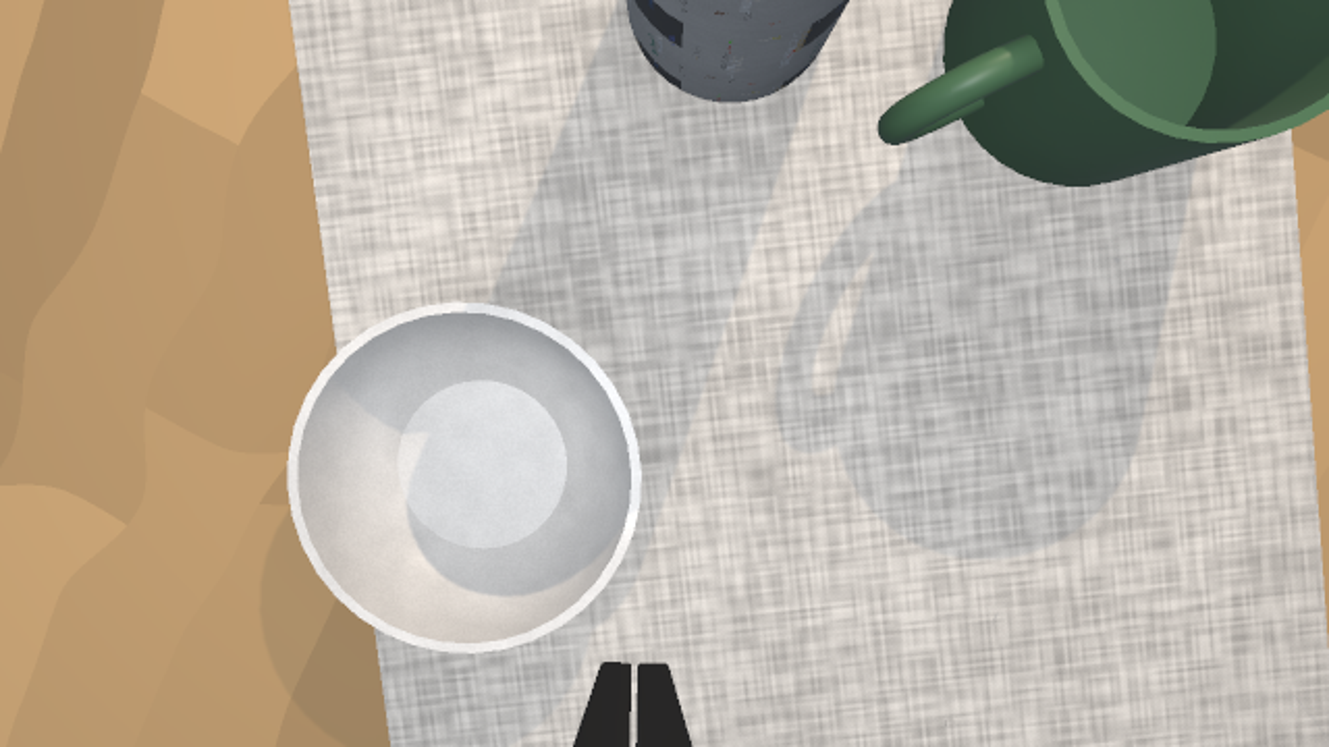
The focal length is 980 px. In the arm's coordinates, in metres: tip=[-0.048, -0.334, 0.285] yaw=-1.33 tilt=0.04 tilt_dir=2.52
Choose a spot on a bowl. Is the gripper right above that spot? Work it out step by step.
Bowl: at (464, 478)
Where the gripper would land: (656, 469)
Gap right in the picture ≈ -0.064 m
Gap up in the picture ≈ -0.003 m
Picture right, in the arm's axes = (cos(yaw), sin(yaw)) = (cos(-1.33), sin(-1.33)) = (0.238, -0.971)
Picture up, in the arm's axes = (-sin(yaw), cos(yaw)) = (0.971, 0.238)
Move = gap right · picture right + gap up · picture up = -0.064 · (0.238, -0.971) + (-0.003) · (0.971, 0.238) = (-0.018, 0.061) m
Target = tip + move = (-0.048, -0.334) + (-0.018, 0.061) = (-0.066, -0.273) m
Distance to move = √((-0.018)² + 0.061²) = 0.064 m
Lined up (within 0.02 m)? 0.064 ≥ 0.02, so no
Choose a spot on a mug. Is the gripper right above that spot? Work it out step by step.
Mug: at (1141, 61)
Where the gripper would land: (656, 469)
Gap right in the picture ≈ 0.151 m
Gap up in the picture ≈ 0.135 m
Picture right, in the arm's axes = (cos(yaw), sin(yaw)) = (cos(-1.33), sin(-1.33)) = (0.238, -0.971)
Picture up, in the arm's axes = (-sin(yaw), cos(yaw)) = (0.971, 0.238)
Move = gap right · picture right + gap up · picture up = 0.151 · (0.238, -0.971) + 0.135 · (0.971, 0.238) = (0.167, -0.114) m
Target = tip + move = (-0.048, -0.334) + (0.167, -0.114) = (0.119, -0.448) m
Distance to move = √(0.167² + (-0.114)²) = 0.202 m
Lined up (within 0.02 m)? 0.202 ≥ 0.02, so no
